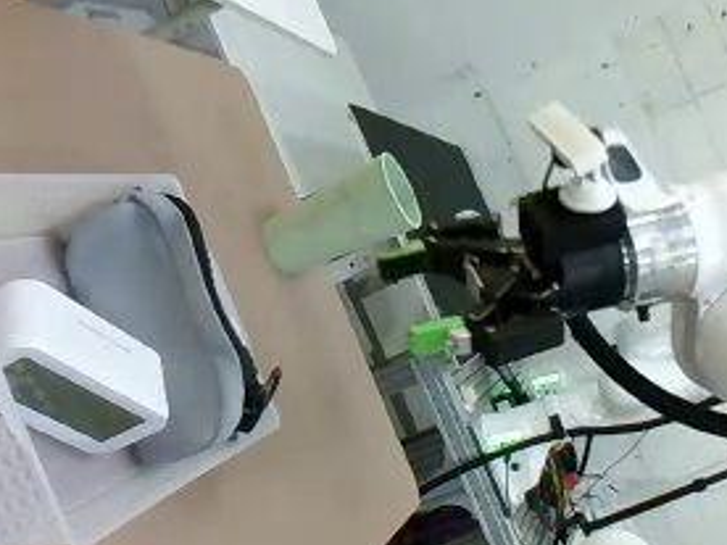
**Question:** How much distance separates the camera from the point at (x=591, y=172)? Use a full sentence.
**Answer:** Relative to the camera, the point at (x=591, y=172) sits at a depth of 63.4 centimetres.

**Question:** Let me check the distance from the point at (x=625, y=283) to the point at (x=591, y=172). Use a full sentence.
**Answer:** The 3D distance between the point at (x=625, y=283) and the point at (x=591, y=172) comes to 8.2 centimetres.

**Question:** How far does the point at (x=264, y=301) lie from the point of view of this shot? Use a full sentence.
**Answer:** The point at (x=264, y=301) lies at roughly 96.5 centimetres from the camera.

